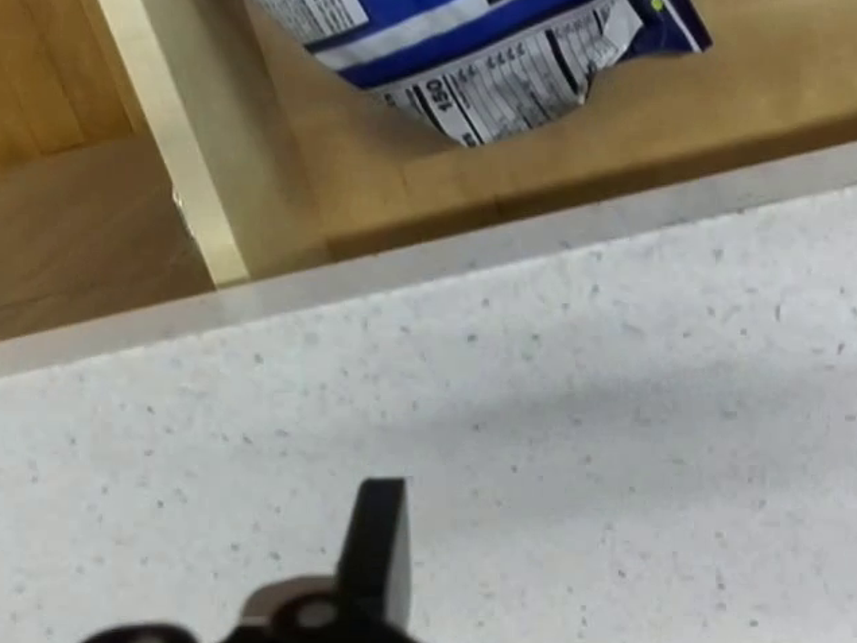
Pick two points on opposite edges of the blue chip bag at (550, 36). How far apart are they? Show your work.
True size ≈ 14.1 cm
Edge pixels: (295, 36), (709, 36)
Apparent size = 709 − 295 = 414 px
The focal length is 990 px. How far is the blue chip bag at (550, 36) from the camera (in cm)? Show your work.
Depth = focal length × true size / apparent size = 990 × 14.1 / 414 = 33.7 cm
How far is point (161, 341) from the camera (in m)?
0.266
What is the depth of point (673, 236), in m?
0.239
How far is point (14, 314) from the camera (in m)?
0.462
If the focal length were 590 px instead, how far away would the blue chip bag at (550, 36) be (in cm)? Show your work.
Depth = focal length × true size / apparent size = 590 × 14.1 / 414 = 20.1 cm
